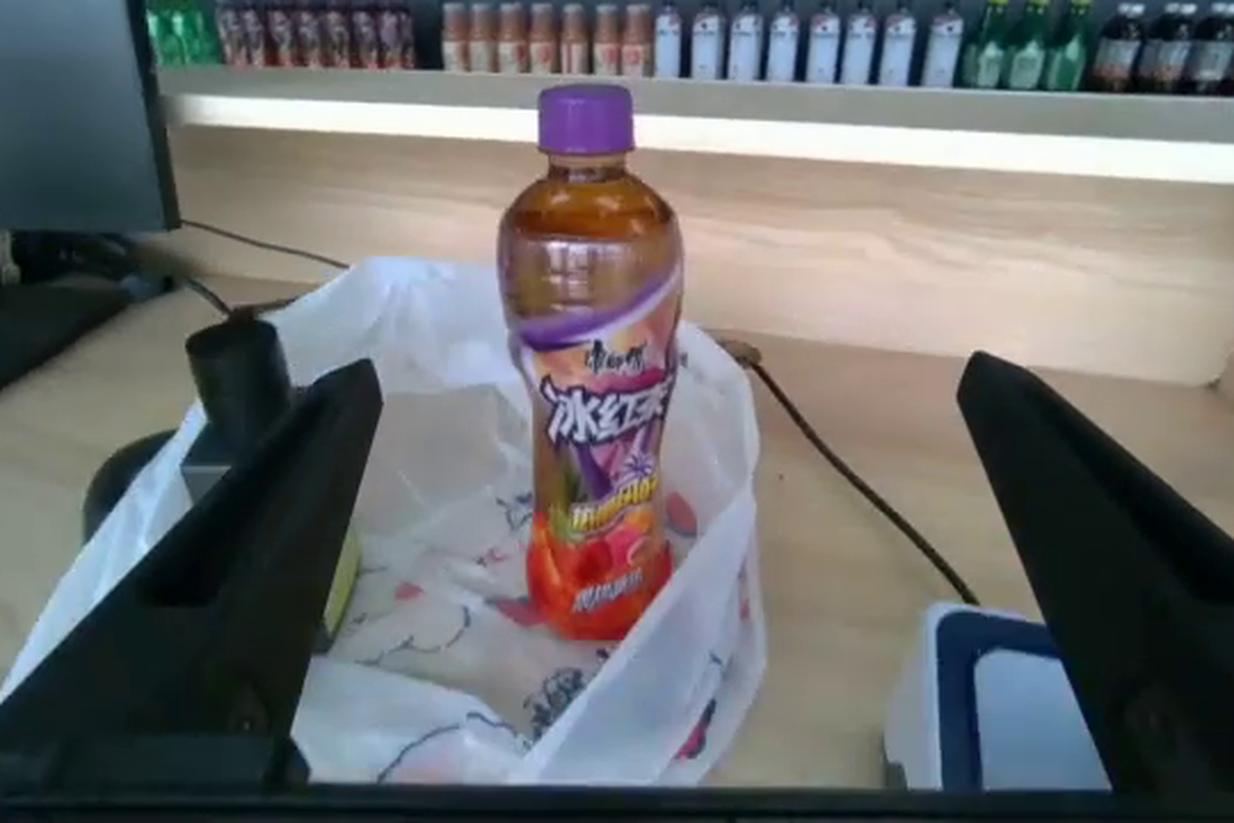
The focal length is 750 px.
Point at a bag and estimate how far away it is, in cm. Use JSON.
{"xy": [453, 696], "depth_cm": 29.6}
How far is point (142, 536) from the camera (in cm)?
26.5
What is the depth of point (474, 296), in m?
0.406
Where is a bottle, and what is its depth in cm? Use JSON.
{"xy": [590, 254], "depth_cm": 21.1}
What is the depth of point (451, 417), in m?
0.428
